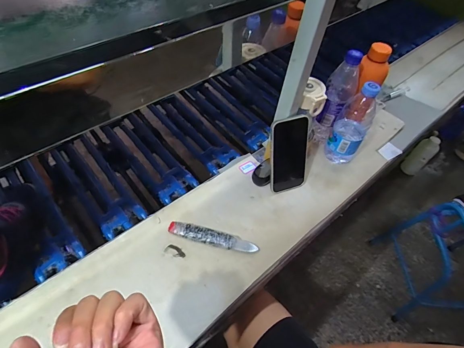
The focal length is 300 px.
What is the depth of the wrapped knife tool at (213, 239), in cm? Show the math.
Edge pixels: (169, 226), (259, 249)
Actual size parallel to the image plane ≈ 17.5 cm
Size in pixels = √((259 - 169)² + (249 - 226)²) = 93 px
Depth = focal length × actual size / size in pixels = 300 × 17.5 / 93 = 56.5 cm
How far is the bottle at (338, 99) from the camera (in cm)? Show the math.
Edge pixels: (354, 49), (323, 141)
Actual size parallel to the image plane ≈ 21.7 cm
Size in pixels = √((354 - 323)² + (141 - 49)²) = 97 px
Depth = focal length × actual size / size in pixels = 300 × 21.7 / 97 = 67.1 cm
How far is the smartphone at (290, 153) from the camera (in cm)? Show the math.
Edge pixels: (290, 116), (289, 189)
Actual size parallel to the image plane ≈ 14.7 cm
Size in pixels = √((290 - 289)² + (189 - 116)²) = 73 px
Depth = focal length × actual size / size in pixels = 300 × 14.7 / 73 = 60.4 cm
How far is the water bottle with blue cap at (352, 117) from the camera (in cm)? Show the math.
Edge pixels: (374, 82), (332, 162)
Actual size parallel to the image plane ≈ 20.0 cm
Size in pixels = √((374 - 332)² + (162 - 82)²) = 90 px
Depth = focal length × actual size / size in pixels = 300 × 20.0 / 90 = 66.7 cm
